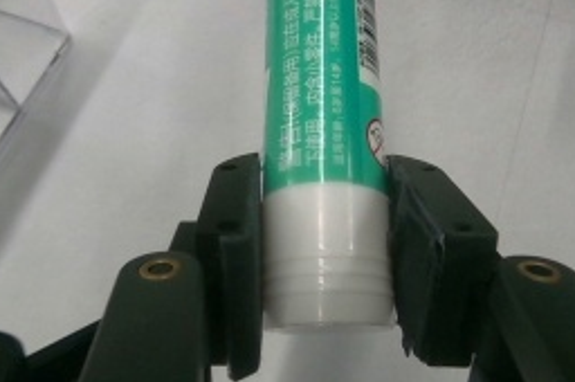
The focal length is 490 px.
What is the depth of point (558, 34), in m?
0.21
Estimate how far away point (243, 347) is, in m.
0.08
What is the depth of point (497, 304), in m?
0.08
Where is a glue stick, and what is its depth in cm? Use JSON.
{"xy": [326, 279], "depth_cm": 8.6}
